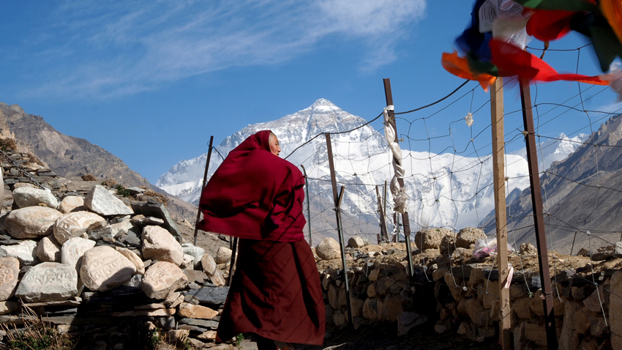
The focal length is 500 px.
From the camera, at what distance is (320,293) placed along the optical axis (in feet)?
12.9

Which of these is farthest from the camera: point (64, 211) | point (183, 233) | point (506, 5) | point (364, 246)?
point (183, 233)

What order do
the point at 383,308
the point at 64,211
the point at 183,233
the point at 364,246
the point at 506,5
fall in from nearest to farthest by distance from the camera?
the point at 506,5
the point at 383,308
the point at 64,211
the point at 364,246
the point at 183,233

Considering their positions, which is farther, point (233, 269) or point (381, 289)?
point (233, 269)

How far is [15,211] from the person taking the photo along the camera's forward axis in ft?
20.1

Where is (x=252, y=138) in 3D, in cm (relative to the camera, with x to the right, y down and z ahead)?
(-50, -31, 428)

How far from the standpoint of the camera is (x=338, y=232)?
5.94m

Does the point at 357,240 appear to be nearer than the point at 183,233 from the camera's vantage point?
Yes

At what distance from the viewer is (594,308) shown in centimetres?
331

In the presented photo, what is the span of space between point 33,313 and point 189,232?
24.9 ft

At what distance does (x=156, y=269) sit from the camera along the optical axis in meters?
5.51

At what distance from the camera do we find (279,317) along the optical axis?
12.3ft

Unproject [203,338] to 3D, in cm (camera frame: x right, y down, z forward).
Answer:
(-119, 181, 554)

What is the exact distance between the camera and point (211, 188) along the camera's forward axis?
3986 mm

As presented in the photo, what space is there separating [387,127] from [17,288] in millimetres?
4167

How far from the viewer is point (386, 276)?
569cm

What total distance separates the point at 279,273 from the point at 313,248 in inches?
217

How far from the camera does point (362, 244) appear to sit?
32.1ft

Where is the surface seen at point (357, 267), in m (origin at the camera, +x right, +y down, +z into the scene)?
(0.62, 1.23, 6.63)

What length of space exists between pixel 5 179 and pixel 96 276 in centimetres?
1004

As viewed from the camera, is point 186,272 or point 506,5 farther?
point 186,272

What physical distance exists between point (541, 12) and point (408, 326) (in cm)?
317

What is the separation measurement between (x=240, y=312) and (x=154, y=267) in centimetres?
210
